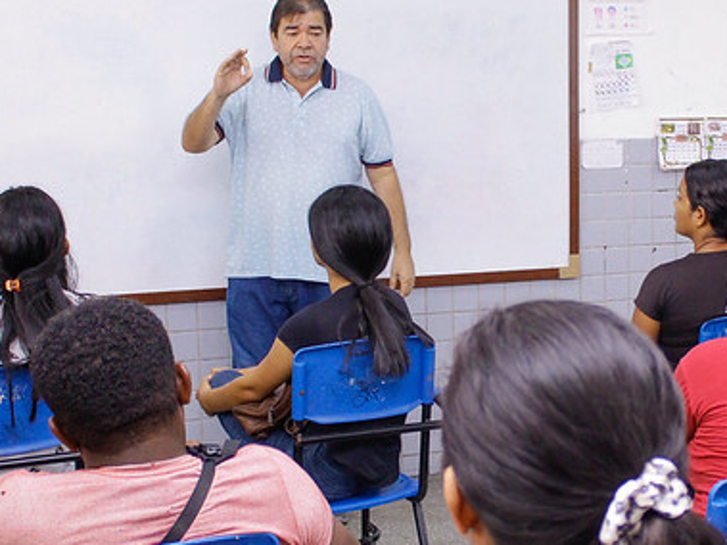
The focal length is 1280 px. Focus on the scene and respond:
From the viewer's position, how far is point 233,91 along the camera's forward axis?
429 centimetres

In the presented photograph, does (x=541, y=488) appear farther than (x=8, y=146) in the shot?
No

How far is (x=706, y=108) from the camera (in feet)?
17.0

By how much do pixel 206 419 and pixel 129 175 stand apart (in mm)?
934

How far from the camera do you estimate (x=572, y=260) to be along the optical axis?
5.05 meters

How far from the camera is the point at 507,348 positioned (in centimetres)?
106

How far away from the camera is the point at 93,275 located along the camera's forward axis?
458 cm

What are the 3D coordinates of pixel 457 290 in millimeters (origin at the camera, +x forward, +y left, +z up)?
(4938, -364, -70)

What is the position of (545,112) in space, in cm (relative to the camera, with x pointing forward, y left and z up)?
(495, -71, 62)

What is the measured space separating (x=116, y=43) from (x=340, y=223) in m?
1.63

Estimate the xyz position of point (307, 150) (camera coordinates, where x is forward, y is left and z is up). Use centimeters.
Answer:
(442, 18, 41)

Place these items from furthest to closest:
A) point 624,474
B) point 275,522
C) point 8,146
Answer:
point 8,146 > point 275,522 > point 624,474

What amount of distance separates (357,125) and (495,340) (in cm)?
342

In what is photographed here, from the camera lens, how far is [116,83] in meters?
4.52

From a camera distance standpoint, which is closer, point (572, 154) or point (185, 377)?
point (185, 377)

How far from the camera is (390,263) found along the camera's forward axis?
4.70 metres

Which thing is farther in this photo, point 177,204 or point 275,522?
point 177,204

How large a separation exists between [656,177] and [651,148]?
0.12 m

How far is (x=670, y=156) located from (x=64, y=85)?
2.33m

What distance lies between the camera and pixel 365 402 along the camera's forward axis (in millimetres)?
3201

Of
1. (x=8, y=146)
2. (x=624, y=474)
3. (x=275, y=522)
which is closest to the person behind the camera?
(x=624, y=474)

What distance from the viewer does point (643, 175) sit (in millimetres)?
5105

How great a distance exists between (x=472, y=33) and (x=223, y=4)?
923 millimetres
